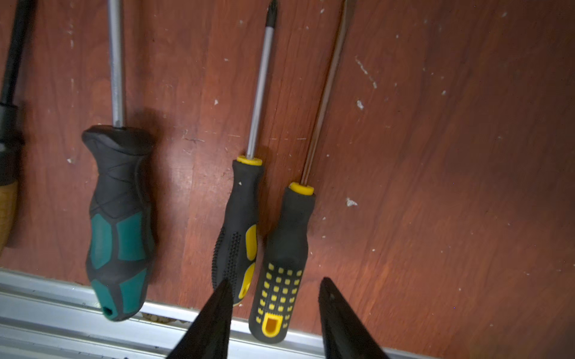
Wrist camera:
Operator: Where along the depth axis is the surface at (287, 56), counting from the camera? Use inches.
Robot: 4.2 inches.
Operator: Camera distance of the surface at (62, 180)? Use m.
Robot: 0.120 meters.
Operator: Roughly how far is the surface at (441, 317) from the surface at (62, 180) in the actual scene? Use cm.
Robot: 27.6 centimeters.
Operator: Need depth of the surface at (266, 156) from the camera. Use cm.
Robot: 11.9 centimeters.
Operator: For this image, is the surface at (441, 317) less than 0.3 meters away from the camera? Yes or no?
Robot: Yes.
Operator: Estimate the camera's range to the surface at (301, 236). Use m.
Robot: 0.115 meters.
